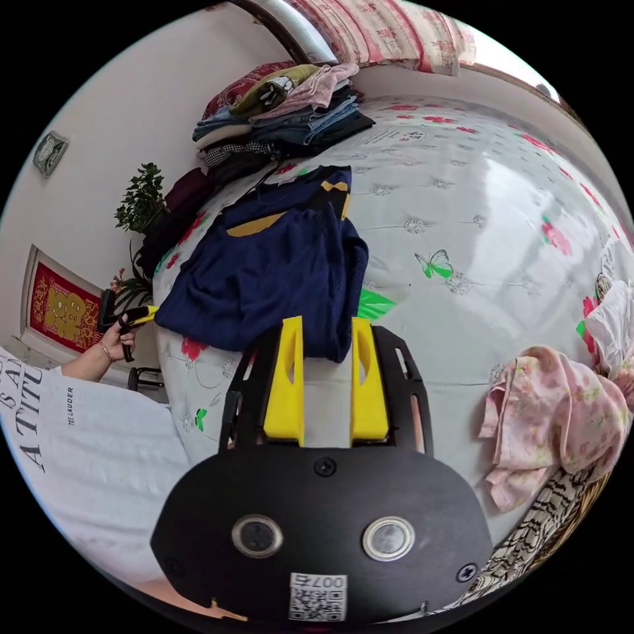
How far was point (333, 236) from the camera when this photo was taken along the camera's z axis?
32.8 centimetres

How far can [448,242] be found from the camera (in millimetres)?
265

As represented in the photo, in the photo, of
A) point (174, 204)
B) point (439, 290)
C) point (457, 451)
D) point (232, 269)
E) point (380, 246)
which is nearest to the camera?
point (457, 451)

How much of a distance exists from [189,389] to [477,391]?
0.543 meters

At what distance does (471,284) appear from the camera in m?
0.227

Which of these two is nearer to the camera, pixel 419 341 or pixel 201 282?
pixel 419 341

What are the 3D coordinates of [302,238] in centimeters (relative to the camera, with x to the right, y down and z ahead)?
(-3.4, -18.5, 37.1)

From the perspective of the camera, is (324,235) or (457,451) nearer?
(457,451)

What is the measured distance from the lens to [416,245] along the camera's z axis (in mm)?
287

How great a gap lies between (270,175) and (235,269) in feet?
2.037

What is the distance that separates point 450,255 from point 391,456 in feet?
1.090

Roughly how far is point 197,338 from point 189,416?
0.186m

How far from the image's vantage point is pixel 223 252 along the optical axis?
50.6 centimetres

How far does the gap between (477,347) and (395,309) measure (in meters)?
0.133

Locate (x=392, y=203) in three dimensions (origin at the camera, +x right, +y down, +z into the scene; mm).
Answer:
(166, -274, 346)

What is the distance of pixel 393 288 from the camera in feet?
0.900

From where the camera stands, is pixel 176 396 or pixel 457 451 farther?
pixel 176 396

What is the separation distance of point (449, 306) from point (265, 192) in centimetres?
73.3

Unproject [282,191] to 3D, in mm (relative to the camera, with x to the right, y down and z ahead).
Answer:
(-125, -464, 547)

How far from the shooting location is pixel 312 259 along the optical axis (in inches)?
13.38

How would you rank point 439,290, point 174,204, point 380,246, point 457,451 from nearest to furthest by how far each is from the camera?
point 457,451 < point 439,290 < point 380,246 < point 174,204

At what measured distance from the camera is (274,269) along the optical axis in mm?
377

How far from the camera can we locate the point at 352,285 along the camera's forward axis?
0.946 ft
